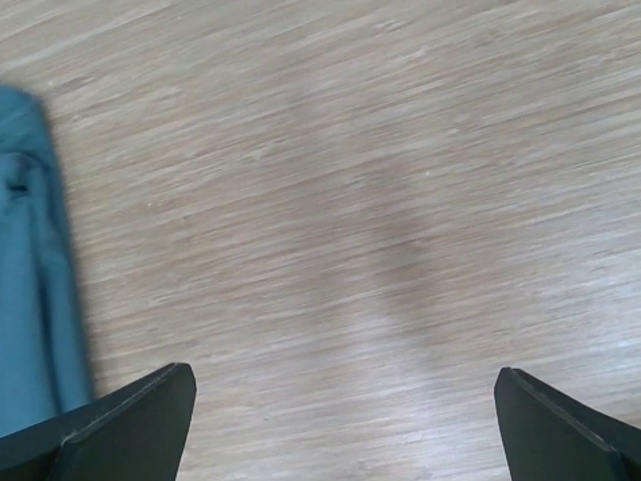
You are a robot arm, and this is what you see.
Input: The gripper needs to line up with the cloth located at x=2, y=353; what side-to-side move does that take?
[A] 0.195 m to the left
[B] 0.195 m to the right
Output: A
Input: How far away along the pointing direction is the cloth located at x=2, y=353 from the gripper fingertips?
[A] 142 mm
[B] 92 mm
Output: B
